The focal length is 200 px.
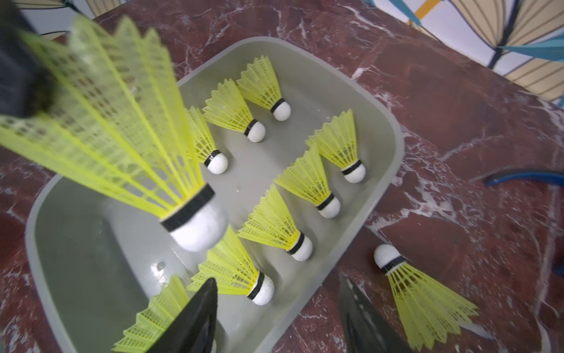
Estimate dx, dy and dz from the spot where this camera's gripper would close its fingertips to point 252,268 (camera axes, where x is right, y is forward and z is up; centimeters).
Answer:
(-2.5, 10.4, -3.8)

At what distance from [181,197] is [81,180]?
0.030 m

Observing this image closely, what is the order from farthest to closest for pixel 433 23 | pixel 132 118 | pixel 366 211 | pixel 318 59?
1. pixel 433 23
2. pixel 318 59
3. pixel 366 211
4. pixel 132 118

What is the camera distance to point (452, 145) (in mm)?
278

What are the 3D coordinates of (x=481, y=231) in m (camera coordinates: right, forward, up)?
(0.244, 0.235, -0.064)

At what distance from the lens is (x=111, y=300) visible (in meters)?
0.202

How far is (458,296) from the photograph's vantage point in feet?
0.564

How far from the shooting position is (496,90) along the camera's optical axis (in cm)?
31.2

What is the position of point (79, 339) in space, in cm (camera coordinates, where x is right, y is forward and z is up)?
(-15.8, 15.7, -12.2)

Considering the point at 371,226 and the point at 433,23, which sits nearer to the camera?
the point at 371,226

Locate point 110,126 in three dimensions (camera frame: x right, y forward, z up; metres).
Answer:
(-0.051, 0.060, 0.013)

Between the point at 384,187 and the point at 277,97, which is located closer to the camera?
the point at 384,187

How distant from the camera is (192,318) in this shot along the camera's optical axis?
70mm

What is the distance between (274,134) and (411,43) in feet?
0.997

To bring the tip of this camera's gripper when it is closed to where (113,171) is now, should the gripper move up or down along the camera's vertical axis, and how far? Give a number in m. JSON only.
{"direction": "up", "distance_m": 0.051}

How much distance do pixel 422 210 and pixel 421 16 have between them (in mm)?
363

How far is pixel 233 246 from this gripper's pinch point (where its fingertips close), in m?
0.106

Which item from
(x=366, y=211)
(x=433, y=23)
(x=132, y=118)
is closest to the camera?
(x=132, y=118)

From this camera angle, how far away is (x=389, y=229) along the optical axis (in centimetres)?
23.8

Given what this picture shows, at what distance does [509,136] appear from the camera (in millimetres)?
281

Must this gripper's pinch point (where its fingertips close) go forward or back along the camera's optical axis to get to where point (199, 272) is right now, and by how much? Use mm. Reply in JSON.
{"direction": "forward", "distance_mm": 79}

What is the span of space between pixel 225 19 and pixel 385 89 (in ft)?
1.074

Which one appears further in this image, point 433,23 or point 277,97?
point 433,23

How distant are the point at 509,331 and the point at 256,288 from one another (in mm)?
259

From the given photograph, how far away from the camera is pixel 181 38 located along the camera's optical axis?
375mm

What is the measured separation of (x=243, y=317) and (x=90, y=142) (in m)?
0.207

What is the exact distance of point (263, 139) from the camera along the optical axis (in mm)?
285
